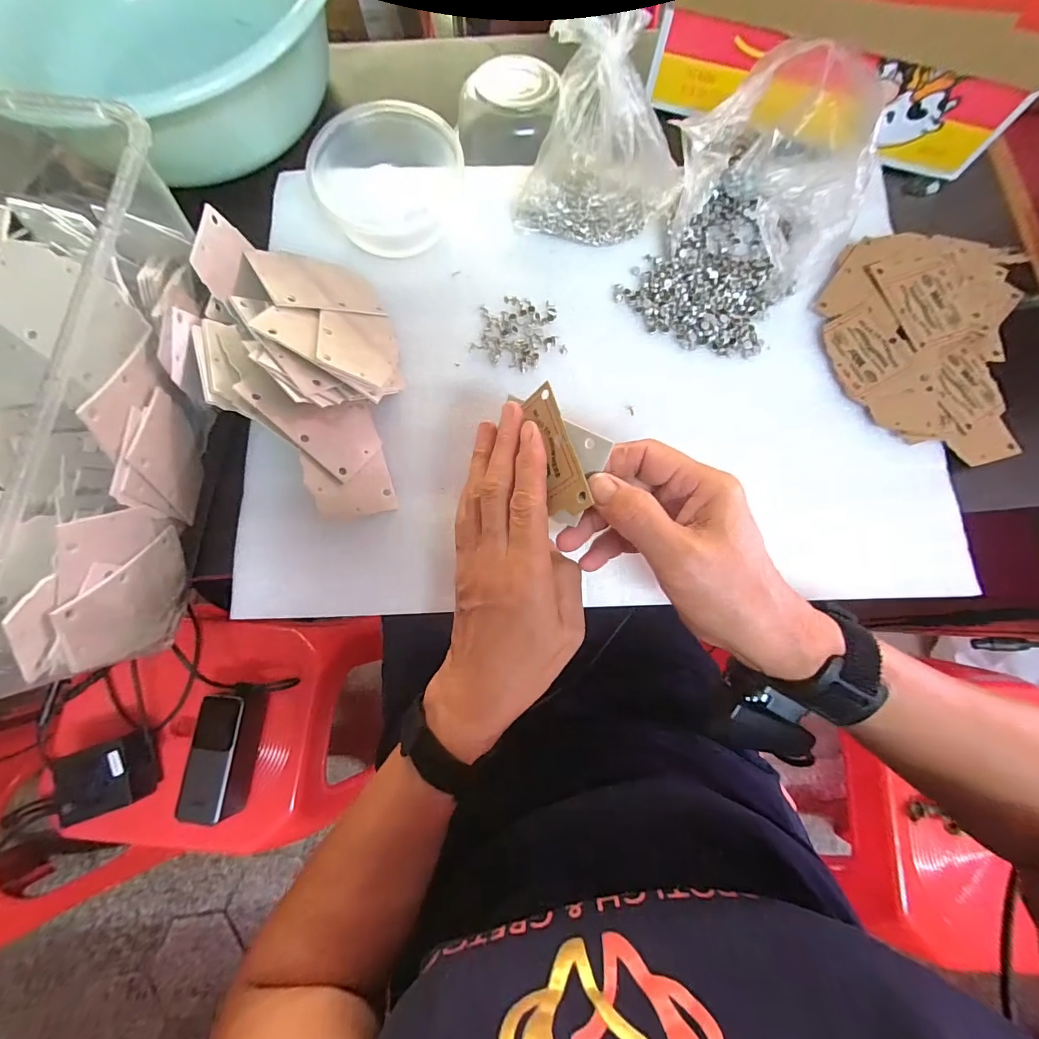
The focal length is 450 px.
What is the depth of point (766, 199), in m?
0.274
